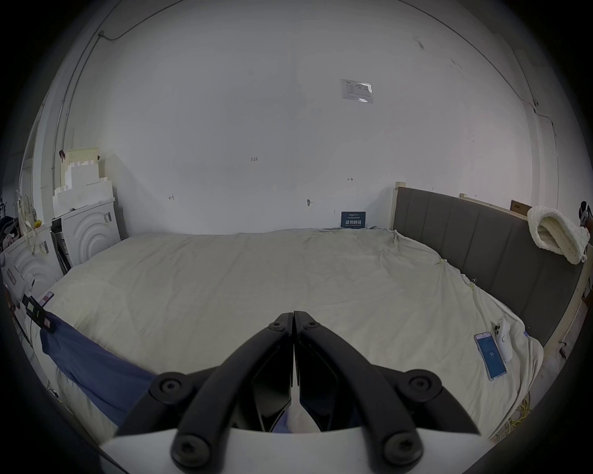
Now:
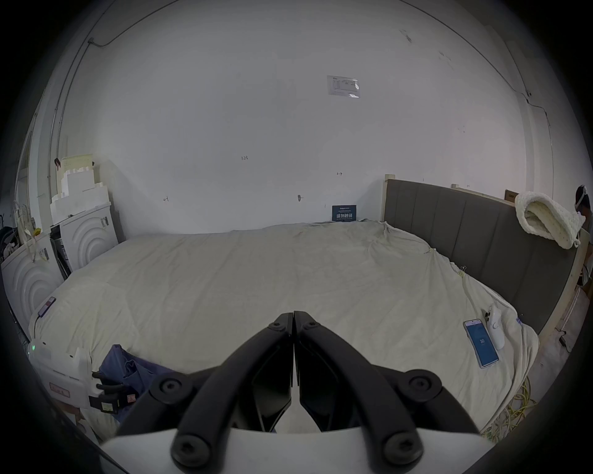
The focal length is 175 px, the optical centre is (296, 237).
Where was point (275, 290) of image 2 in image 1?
[285, 299]
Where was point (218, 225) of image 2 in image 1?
[224, 227]
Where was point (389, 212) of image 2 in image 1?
[399, 220]
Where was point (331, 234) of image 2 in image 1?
[341, 241]
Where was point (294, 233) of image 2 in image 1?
[303, 238]
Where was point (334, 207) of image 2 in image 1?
[343, 213]
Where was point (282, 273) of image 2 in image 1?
[292, 281]
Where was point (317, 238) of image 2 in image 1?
[327, 245]
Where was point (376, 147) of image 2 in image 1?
[388, 154]
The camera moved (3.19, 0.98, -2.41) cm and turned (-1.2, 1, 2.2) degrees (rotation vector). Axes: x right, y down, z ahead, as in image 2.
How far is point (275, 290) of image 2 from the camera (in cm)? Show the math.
Same point in image 1: (285, 299)
Lens distortion: small
Without the rotation = (285, 299) rotated by (1.2, -1, -2.2) degrees = (284, 295)
Shift in x = 284 - 275 = 9 px, too small to triangulate
Depth ≈ 51.3 cm
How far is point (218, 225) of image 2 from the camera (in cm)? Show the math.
Same point in image 1: (224, 227)
Lens distortion: small
Without the rotation = (224, 227) rotated by (1.2, -1, -2.2) degrees = (220, 226)
Shift in x = 220 - 218 = 2 px, too small to triangulate
Depth ≈ 115.3 cm
